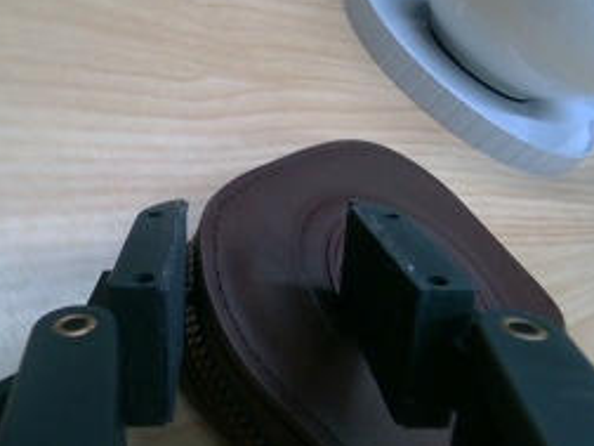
**Please give distance of the spot at pixel (449, 213) from the spot at pixel (333, 414). Answer in centimeters. Leave out the unit.**
8.0

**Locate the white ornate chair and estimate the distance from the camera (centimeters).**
White ornate chair not visible

**How far is the spot at pixel (194, 433) away from the spot at pixel (265, 248) (centimeters)? Leave out the unit.**
4.4

